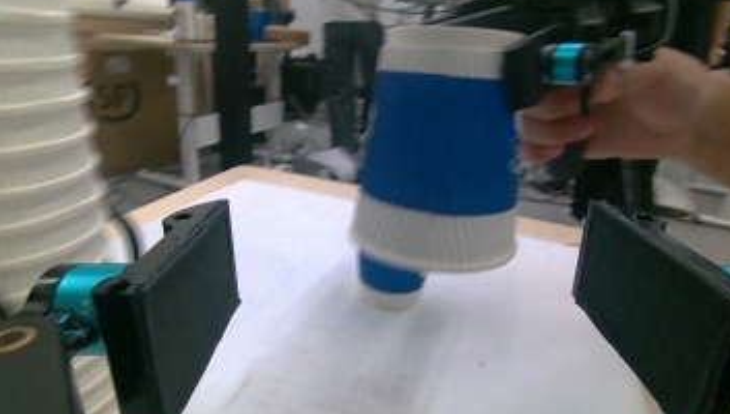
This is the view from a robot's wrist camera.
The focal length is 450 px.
distance from camera to point (311, 135) (centimeters)? No need to be exact. Reply in plain English.
I'd say 336 centimeters.

distance from camera to point (350, 365) (centimeters)? No need to be exact. Reply in plain English.
I'd say 32 centimeters.

distance from camera to the cup at (439, 150) (centimeters)? No need to be exact. Reply in plain English.
I'd say 18 centimeters.

distance from camera to point (596, 5) (centimeters)? No need to be exact. Reply in plain English.
I'd say 20 centimeters.

distance from camera to point (77, 65) (centimeters)? No need to be exact. Reply in plain English.
I'd say 19 centimeters.

